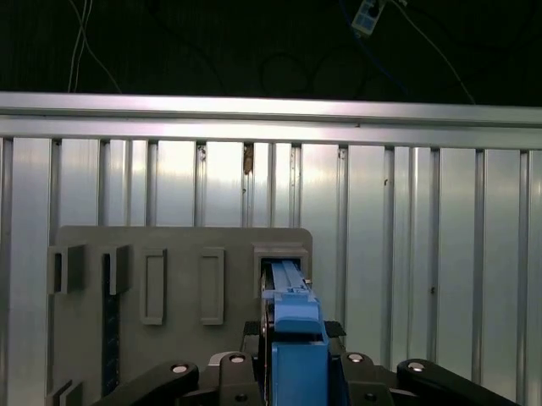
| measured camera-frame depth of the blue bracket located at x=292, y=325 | 13 centimeters |
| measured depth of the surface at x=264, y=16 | 111 centimeters |
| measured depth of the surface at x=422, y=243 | 29 centimeters |
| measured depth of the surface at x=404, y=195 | 29 centimeters |
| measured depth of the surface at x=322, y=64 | 111 centimeters |
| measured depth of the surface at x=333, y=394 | 12 centimeters |
